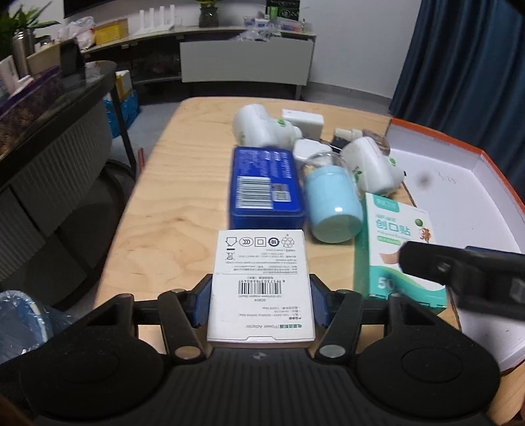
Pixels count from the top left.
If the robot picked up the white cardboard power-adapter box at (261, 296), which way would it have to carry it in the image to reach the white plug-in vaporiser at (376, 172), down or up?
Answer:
up
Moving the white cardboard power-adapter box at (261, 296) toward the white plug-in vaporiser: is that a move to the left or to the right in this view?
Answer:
right
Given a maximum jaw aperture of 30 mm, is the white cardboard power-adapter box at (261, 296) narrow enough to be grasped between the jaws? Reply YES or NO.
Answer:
NO
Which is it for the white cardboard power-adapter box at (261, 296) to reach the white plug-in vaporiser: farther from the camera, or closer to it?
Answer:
farther
